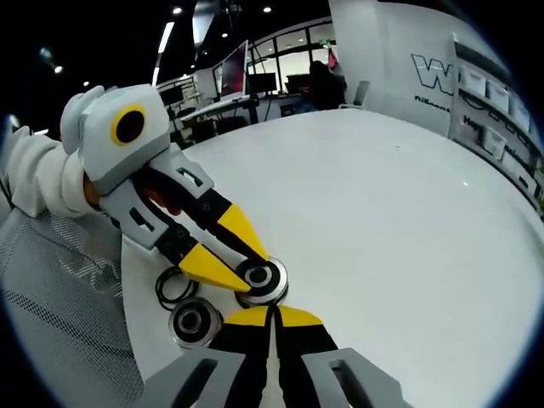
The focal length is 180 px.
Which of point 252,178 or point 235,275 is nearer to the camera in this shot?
point 235,275

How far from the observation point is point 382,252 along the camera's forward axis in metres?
0.149

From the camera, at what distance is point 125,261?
0.555ft

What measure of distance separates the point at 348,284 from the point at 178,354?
0.492 feet

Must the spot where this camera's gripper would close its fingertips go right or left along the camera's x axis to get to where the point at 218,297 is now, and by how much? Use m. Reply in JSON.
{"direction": "left", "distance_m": 0.050}

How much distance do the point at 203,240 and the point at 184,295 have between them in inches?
2.64

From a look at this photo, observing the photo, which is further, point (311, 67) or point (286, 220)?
point (311, 67)

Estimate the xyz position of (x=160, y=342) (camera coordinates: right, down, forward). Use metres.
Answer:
(-0.095, 0.105, 0.100)

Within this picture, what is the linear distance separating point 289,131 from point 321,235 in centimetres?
40.8

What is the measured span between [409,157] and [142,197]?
1.551ft

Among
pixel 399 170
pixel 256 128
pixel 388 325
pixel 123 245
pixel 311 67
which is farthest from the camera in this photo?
pixel 311 67

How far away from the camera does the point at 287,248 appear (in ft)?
0.551

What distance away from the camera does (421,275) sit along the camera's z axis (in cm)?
12.0

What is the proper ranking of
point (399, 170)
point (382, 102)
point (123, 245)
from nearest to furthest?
point (123, 245), point (399, 170), point (382, 102)

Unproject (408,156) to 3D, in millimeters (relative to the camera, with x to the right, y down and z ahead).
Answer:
(311, -138, 314)

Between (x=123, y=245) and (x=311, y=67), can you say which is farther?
(x=311, y=67)

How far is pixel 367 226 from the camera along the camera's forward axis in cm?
17.7

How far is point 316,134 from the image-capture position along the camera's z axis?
0.434 m

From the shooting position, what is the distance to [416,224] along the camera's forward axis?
168 millimetres

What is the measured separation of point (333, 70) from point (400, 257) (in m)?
2.592

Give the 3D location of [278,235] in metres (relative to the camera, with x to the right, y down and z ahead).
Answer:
(0.005, 0.019, 0.182)

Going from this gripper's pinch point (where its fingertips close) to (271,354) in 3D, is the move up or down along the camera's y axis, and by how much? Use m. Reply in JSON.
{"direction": "down", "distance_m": 0.033}

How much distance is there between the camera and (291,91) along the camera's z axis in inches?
70.55

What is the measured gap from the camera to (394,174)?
0.255 m

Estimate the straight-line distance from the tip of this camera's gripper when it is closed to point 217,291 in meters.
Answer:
0.054

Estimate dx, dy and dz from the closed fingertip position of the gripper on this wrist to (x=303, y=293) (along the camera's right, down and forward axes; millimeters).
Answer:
(20, -1, 6)

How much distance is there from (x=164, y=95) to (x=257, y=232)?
3.617m
